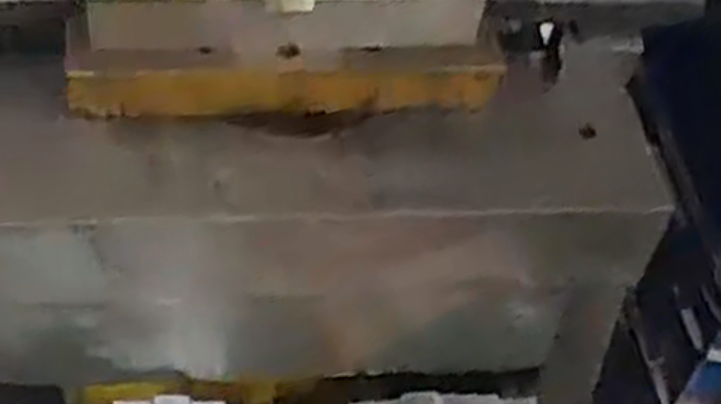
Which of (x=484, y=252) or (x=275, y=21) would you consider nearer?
(x=275, y=21)

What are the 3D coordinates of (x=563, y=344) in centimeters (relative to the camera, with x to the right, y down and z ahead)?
(12.4, 8.8, 71.3)

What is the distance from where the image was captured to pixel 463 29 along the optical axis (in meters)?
0.55

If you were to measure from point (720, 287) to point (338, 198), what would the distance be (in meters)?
0.54

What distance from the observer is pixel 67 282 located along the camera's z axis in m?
0.53

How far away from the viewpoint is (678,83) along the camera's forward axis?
989mm

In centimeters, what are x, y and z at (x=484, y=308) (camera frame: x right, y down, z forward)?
(6.7, 5.8, 62.5)

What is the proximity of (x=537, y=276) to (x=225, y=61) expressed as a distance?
0.654 ft

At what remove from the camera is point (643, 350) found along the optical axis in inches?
43.83

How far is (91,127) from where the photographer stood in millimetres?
540

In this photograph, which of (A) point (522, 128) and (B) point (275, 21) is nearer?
(B) point (275, 21)

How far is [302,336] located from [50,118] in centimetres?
18.8

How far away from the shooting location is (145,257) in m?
0.52

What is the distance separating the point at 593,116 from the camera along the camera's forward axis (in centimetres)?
57.9

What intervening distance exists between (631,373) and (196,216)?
0.73 metres

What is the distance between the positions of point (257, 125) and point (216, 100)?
2.3cm

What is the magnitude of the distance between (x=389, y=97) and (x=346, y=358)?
162mm

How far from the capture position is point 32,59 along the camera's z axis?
55.9cm

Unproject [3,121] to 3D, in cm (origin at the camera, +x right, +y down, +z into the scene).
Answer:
(-16.6, -3.8, 53.2)

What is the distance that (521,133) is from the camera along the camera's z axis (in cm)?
59.6
